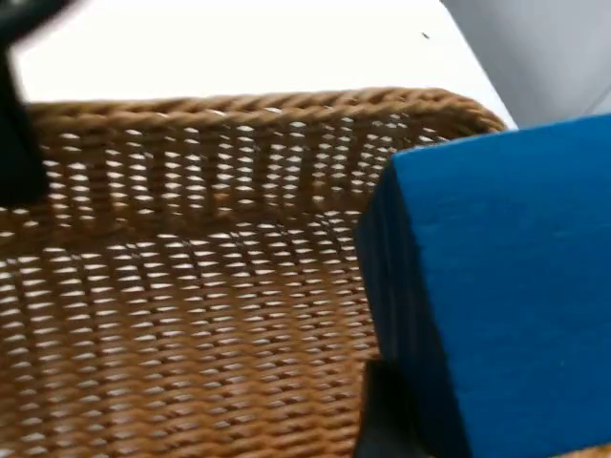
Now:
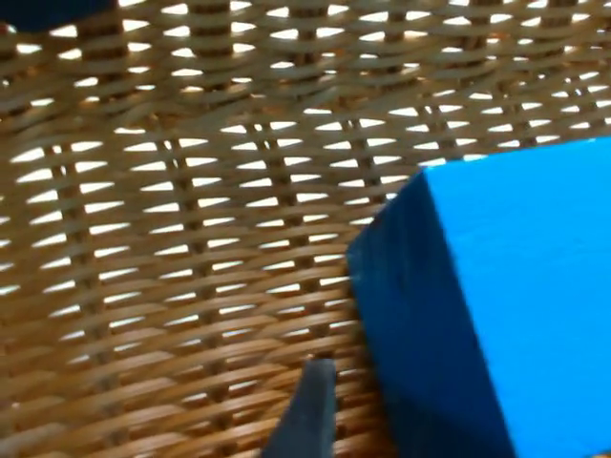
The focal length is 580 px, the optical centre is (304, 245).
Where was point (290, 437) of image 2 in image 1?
on the gripper
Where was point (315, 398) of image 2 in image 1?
on the gripper
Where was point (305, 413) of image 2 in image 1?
on the gripper
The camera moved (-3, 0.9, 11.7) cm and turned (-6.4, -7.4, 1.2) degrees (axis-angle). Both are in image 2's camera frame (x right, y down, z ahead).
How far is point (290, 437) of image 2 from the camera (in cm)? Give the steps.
In image 1: it moves with the camera, so can't triangulate
Depth by eye: about 8.7 cm
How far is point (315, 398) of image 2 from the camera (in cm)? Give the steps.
In image 1: it moves with the camera, so can't triangulate
Depth by eye: about 9.8 cm
